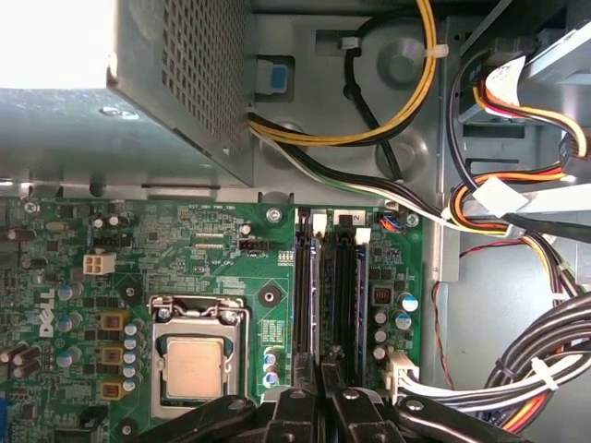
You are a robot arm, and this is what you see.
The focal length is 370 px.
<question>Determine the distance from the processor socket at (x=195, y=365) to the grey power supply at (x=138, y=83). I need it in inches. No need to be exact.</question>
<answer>About 6 inches.</answer>
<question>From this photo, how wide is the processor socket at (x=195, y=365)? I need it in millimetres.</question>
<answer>That'd be about 31 millimetres.</answer>
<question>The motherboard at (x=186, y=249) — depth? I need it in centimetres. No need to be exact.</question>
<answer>The depth is 20 centimetres.</answer>
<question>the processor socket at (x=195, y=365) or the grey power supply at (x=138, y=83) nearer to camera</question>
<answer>The grey power supply is nearer the lens.</answer>
